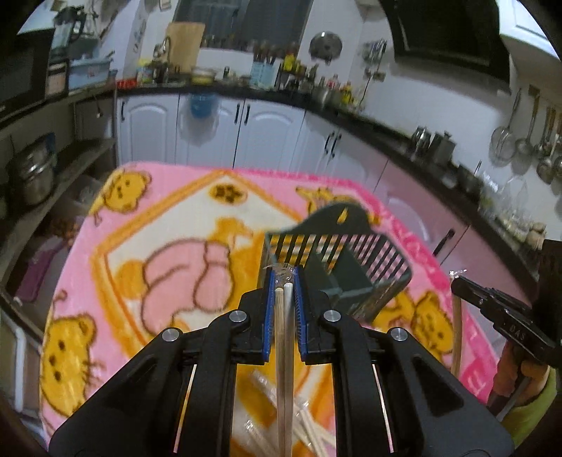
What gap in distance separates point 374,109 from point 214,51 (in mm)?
1371

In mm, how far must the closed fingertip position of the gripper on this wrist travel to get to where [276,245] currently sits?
113

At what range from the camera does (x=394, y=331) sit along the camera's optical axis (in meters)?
0.067

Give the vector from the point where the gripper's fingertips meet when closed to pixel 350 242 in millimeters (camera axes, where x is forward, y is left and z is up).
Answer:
(140, -90, 11)

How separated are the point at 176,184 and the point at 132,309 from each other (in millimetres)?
331

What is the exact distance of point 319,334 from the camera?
0.237ft

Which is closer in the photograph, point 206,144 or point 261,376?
point 261,376

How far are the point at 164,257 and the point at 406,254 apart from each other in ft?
1.703

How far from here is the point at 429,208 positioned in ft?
1.779

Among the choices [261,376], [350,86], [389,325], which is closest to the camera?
[261,376]

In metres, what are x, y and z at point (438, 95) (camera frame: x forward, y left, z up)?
(0.864, -0.942, 0.766)

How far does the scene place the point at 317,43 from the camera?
4.519ft

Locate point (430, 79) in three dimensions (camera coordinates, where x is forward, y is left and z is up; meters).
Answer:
(0.888, -0.939, 0.909)

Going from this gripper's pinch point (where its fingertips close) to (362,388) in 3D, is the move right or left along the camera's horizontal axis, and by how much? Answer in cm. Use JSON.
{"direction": "right", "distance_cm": 2.4}

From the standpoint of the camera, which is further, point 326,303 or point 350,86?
point 350,86

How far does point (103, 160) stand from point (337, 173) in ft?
4.785

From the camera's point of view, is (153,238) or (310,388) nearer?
(310,388)

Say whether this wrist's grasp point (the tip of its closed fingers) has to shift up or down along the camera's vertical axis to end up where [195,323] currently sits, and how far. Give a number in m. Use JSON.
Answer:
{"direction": "down", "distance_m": 0.090}

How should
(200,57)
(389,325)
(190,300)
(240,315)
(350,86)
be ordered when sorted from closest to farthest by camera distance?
(240,315) < (190,300) < (389,325) < (200,57) < (350,86)

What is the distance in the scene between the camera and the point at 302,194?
1.860 feet

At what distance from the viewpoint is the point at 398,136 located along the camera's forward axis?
101.4cm

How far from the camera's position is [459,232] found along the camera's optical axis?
1.438 feet

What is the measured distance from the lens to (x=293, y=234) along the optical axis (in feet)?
0.771

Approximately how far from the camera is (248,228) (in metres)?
0.408

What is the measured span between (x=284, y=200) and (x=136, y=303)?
38.9cm

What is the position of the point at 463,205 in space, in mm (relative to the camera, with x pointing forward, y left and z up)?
(412, -472, 48)

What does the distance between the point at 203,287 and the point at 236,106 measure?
4.001 ft
